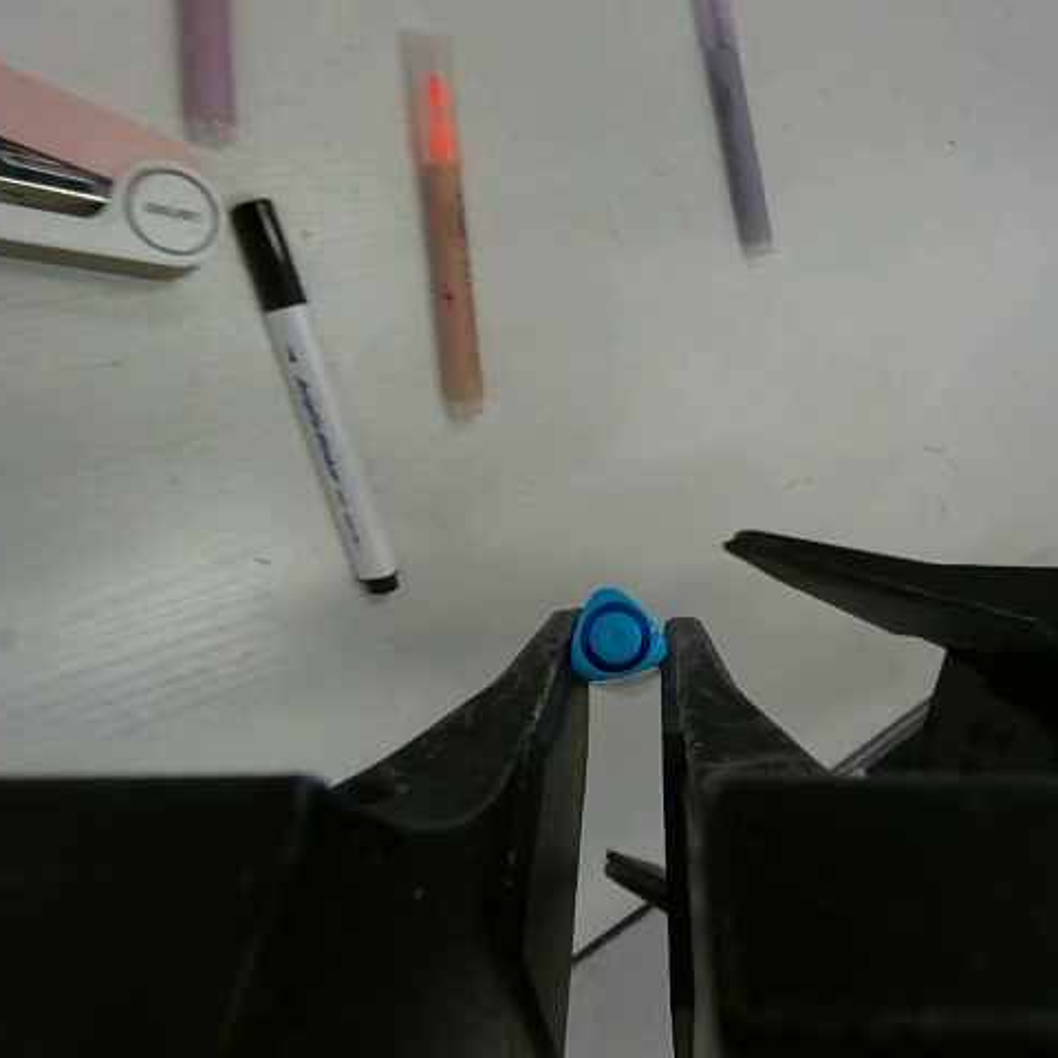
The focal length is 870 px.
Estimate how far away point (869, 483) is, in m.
0.445
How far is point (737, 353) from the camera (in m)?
0.375
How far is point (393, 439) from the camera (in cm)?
28.3
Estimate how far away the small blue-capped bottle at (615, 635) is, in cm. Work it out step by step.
True span ~ 1.3 cm
Edge pixels: (574, 635), (662, 635)
Apparent span = 662 - 574 = 88 px
Depth = focal length * true span / apparent span = 870 * 1.3 / 88 = 12.9 cm
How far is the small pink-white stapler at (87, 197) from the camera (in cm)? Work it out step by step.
True span ~ 3.7 cm
Edge pixels: (78, 264), (101, 110)
Apparent span = sqrt((101 - 78)**2 + (264 - 110)**2) = 156 px
Depth = focal length * true span / apparent span = 870 * 3.7 / 156 = 20.6 cm
